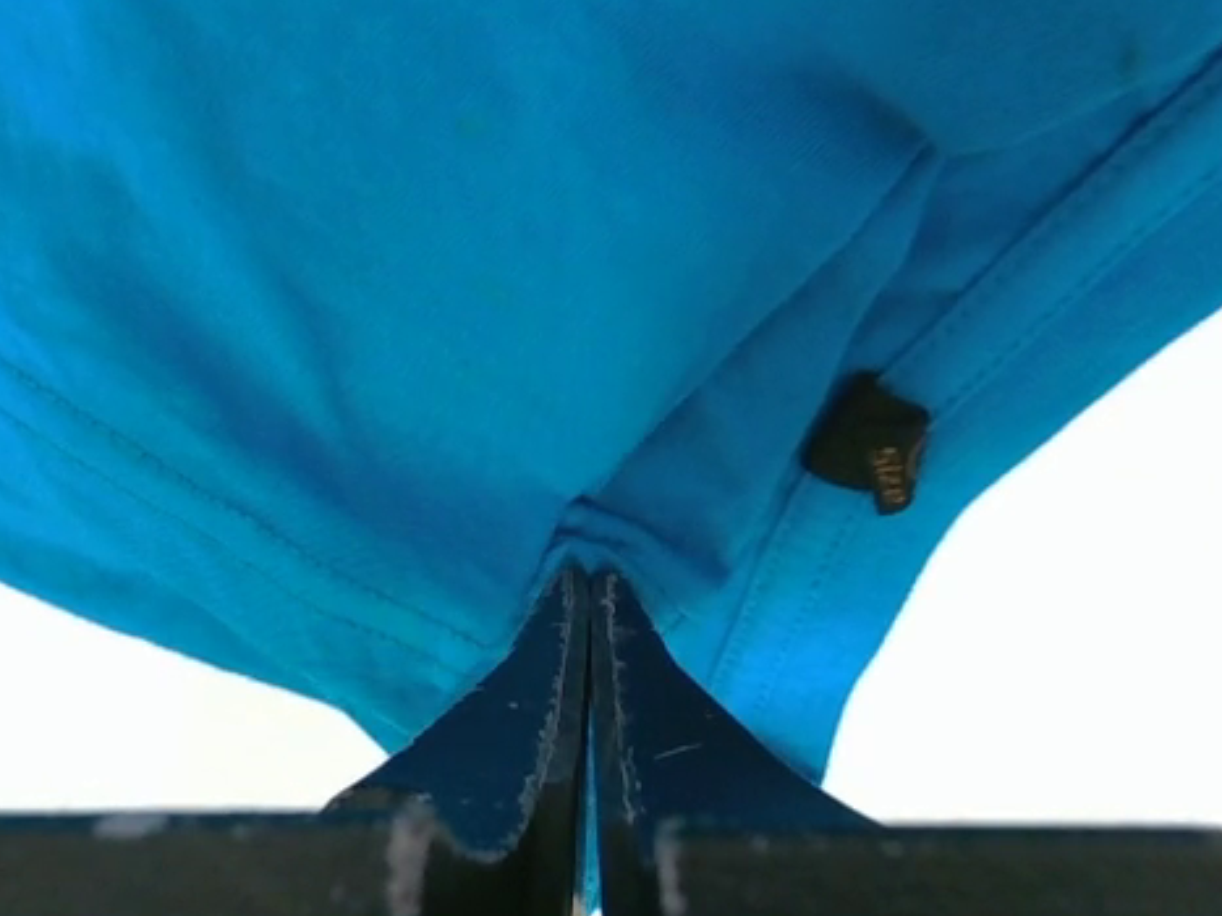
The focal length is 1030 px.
Quick one: the small black tag at (870,440) wider than 30 mm? (Y/N)
N.
Which is it in the photo: is the blue cloth at (399,218) to the left or to the right of the small black tag at (870,440)?
Left.
Say whether the blue cloth at (399,218) appears up or down from the small black tag at (870,440) in the image.
Up.
